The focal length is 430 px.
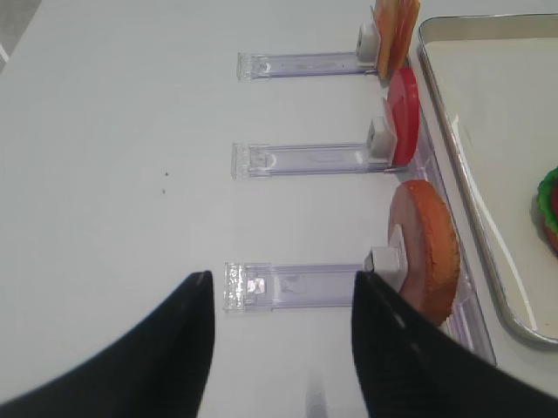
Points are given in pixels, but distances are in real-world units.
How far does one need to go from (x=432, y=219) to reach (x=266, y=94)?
264 mm

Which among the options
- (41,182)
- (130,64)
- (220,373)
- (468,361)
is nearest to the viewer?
(468,361)

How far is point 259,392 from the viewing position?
11.26 inches

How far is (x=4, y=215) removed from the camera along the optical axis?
37.7 centimetres

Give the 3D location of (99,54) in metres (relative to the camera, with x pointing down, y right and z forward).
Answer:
(-0.161, -0.213, 0.509)

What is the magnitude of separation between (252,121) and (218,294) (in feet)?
0.61

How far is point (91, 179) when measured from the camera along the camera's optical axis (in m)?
0.40

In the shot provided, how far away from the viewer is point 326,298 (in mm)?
321

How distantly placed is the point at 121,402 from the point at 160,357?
0.048 ft

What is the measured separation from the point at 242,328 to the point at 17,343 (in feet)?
0.53

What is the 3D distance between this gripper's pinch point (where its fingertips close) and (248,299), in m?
0.21

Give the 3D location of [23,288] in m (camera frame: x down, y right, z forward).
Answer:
(0.076, -0.200, 0.336)

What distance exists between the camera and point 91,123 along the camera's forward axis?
0.44 meters

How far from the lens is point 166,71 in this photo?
1.589ft

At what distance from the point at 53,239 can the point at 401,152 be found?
299 millimetres

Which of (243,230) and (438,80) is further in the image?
(438,80)

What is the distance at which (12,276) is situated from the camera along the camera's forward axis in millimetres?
343

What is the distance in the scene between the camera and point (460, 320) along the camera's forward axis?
31.0 centimetres

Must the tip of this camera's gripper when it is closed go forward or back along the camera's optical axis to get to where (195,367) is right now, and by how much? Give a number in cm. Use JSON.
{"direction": "back", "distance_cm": 2.2}

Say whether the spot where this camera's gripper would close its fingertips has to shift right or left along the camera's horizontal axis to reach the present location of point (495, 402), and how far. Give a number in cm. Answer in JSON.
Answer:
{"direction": "right", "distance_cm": 3.0}

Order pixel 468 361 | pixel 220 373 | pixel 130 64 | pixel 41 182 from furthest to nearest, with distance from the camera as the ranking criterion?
pixel 130 64 > pixel 41 182 > pixel 220 373 > pixel 468 361

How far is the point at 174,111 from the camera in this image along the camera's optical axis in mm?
446

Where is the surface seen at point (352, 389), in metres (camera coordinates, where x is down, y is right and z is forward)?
(0.132, 0.048, 0.285)

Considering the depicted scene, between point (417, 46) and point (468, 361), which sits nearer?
point (468, 361)

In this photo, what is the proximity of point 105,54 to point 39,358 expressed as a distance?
1.141 feet

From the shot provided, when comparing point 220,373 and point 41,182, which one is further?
point 41,182

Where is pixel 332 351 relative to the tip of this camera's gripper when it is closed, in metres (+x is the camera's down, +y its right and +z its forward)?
(0.084, 0.036, 0.178)
